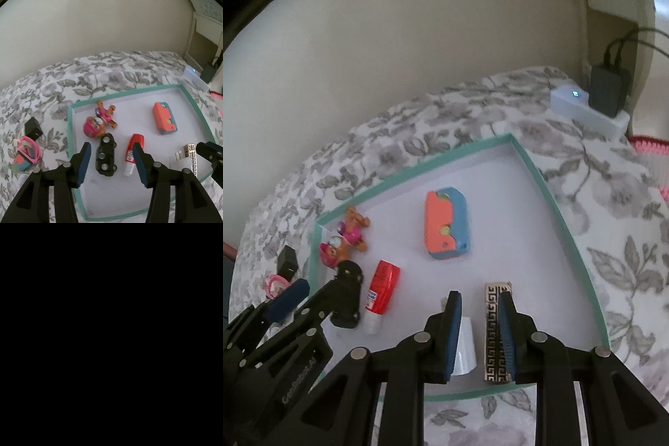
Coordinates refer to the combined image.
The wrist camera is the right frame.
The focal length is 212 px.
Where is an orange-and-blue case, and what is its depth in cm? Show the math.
Location: (447, 223)
Edges: (423, 225), (468, 221)
Size in the image = sqrt((468 - 423)^2 + (225 - 221)^2) = 45 px
Real size: about 4.2 cm
Distance from the camera = focal length * real size / size in the image = 212 * 4.2 / 45 = 19.8 cm
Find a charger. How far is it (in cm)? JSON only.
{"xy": [608, 90], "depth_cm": 16.1}
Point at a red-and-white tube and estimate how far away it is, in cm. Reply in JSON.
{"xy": [380, 291], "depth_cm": 18.0}
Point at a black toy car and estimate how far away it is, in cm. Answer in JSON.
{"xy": [350, 294], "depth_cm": 19.3}
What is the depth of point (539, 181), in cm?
18.6
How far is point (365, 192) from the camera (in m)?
0.231
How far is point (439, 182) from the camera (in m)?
0.240
